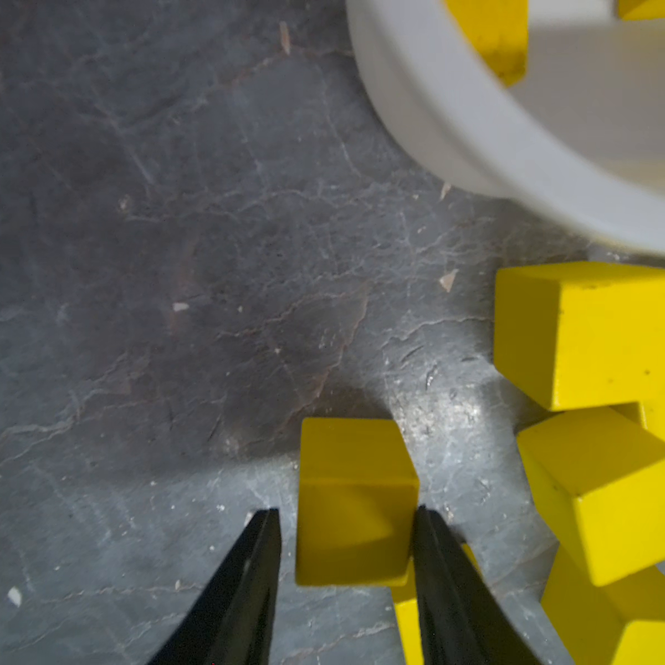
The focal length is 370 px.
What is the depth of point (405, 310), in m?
0.108
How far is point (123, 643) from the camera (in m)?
0.125
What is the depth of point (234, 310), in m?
0.103
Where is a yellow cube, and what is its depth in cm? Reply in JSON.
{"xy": [353, 461], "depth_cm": 9.5}
